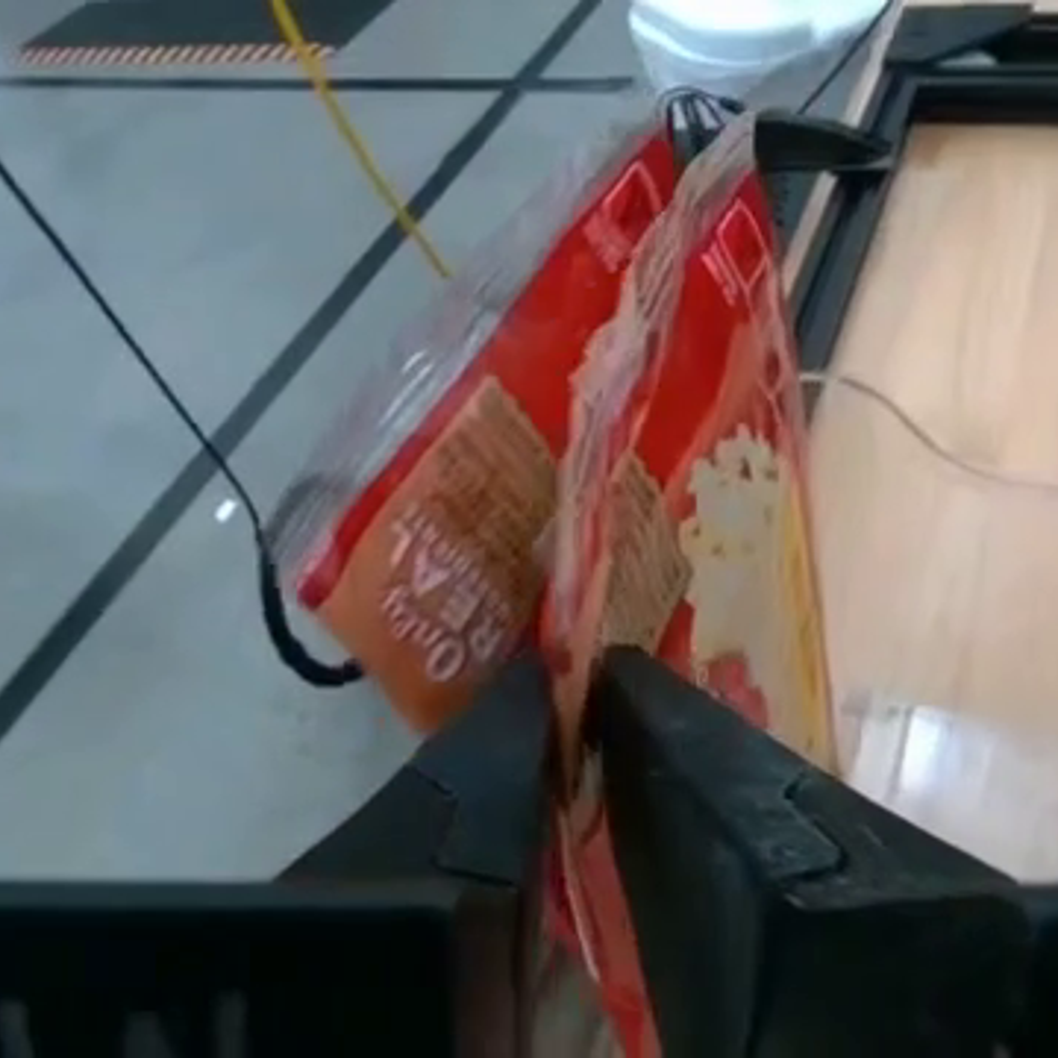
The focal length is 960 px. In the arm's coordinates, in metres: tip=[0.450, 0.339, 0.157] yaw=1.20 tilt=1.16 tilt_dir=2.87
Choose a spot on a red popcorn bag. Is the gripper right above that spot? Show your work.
Red popcorn bag: at (421, 501)
Spot straight below the gripper: (580, 704)
Error right in the picture ≈ -0.016 m
Error up in the picture ≈ 0.022 m
Picture right, in the arm's axes = (cos(yaw), sin(yaw)) = (cos(1.20), sin(1.20)) = (0.362, 0.932)
Picture up, in the arm's axes = (-sin(yaw), cos(yaw)) = (-0.932, 0.362)
Move = error right × picture right + error up × picture up = -0.016 × (0.362, 0.932) + 0.022 × (-0.932, 0.362) = (-0.026, -0.007) m
New position = tip + move = (0.450, 0.339) + (-0.026, -0.007) = (0.424, 0.332) m
Distance to move = √((-0.026)² + (-0.007)²) = 0.027 m
Lined up (within 0.02 m)? 0.027 ≥ 0.02, so no
